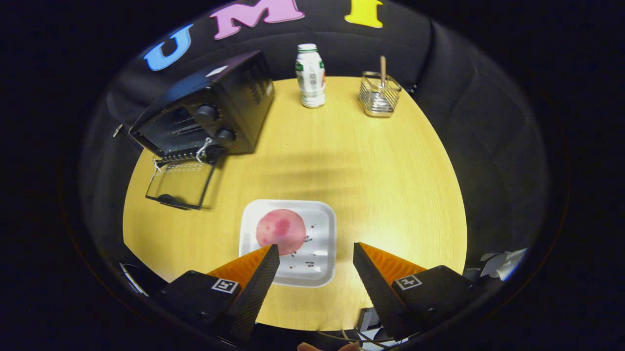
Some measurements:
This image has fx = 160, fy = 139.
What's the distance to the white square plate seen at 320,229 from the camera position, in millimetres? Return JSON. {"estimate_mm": 241}
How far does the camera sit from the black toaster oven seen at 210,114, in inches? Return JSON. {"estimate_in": 6.9}
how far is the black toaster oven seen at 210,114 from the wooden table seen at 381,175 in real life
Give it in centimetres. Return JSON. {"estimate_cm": 30.4}
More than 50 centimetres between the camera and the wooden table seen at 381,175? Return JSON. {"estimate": false}
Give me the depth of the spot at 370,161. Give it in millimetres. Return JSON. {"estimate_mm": 284}
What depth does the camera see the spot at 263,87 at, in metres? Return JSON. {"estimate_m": 0.293}
